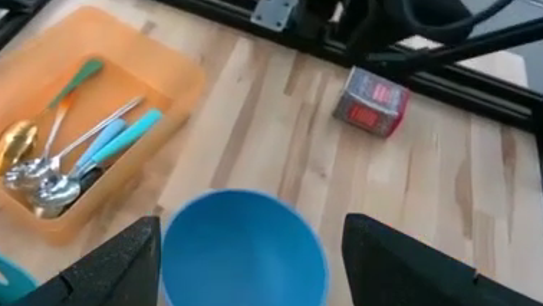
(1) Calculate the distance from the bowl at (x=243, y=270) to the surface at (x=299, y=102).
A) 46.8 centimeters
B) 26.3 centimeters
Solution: B
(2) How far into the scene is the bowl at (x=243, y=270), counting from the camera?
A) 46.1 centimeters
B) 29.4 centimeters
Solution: A
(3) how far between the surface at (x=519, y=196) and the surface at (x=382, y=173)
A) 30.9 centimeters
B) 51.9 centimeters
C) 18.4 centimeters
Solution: C
